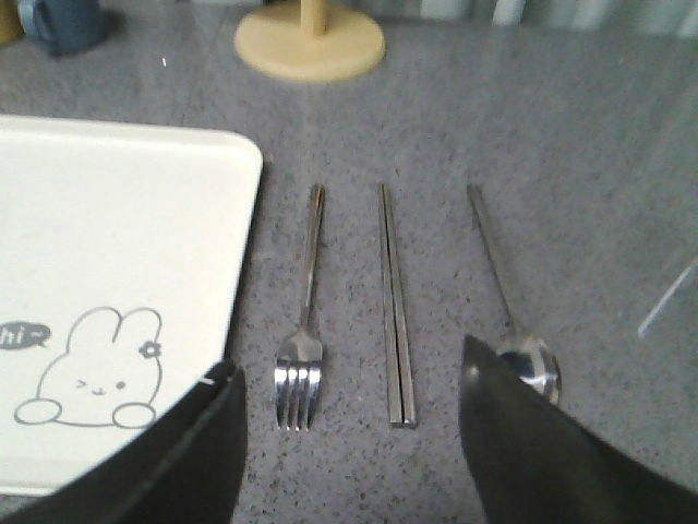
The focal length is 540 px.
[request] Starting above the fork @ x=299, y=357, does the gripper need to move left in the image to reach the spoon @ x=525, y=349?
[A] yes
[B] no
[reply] [B] no
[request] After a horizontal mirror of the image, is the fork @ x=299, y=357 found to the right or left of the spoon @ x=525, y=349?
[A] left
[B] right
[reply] [B] right
